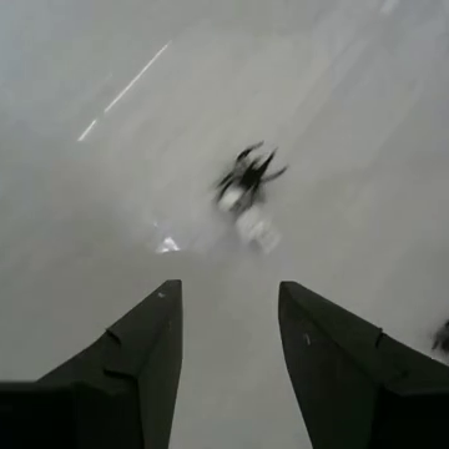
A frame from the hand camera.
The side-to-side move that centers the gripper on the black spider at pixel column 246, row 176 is 1.4 cm right.
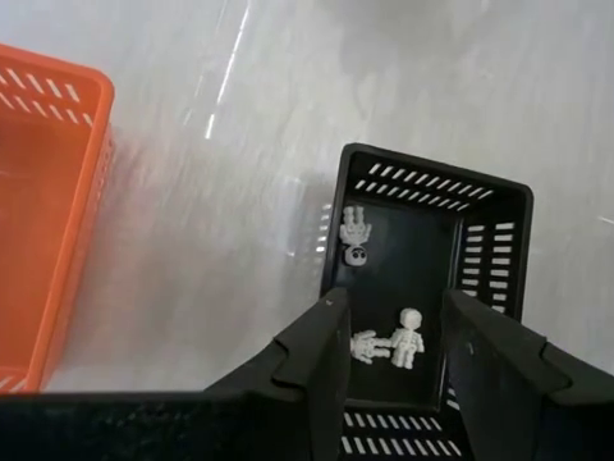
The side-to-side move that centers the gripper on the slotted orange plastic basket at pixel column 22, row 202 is 18.0 cm left.
